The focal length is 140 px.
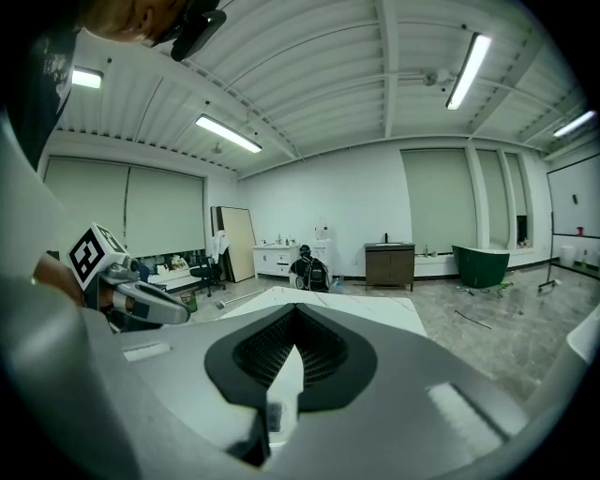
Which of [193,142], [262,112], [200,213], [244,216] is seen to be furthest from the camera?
[244,216]

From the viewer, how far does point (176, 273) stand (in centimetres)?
247.9

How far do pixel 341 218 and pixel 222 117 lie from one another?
2.841m

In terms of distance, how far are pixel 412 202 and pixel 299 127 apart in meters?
2.516

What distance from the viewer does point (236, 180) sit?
155.23 inches

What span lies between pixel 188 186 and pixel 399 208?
4682 millimetres

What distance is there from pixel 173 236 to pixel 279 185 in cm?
280.6

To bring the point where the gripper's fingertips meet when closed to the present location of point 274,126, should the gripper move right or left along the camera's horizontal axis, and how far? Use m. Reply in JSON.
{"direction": "left", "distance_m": 0.427}

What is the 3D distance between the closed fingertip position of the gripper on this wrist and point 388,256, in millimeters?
2402

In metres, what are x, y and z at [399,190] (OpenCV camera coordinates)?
(1.917, -0.847, 2.285)

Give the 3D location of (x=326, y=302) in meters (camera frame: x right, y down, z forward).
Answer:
(0.124, 0.298, 0.587)

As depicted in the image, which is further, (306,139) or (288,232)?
(288,232)

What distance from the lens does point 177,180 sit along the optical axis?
2.590 metres

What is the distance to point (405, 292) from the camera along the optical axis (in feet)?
6.147

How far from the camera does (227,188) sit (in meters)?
3.670

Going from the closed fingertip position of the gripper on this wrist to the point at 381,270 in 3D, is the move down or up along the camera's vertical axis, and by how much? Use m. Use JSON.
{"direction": "down", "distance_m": 0.519}

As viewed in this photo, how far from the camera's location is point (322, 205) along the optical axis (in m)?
2.994

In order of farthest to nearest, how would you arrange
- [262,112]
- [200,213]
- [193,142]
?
[200,213]
[193,142]
[262,112]

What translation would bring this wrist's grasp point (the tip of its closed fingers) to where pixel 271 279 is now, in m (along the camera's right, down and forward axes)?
(-0.647, 1.012, 3.158)

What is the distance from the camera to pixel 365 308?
1.636ft

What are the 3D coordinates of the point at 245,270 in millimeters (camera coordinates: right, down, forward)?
(-1355, 888, 3393)

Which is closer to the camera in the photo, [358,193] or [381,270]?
[381,270]

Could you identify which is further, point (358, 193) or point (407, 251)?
point (358, 193)

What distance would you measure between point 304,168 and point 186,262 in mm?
3582

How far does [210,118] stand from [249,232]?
290.5 centimetres

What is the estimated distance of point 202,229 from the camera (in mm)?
3184

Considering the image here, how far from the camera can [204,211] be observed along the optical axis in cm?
322.4
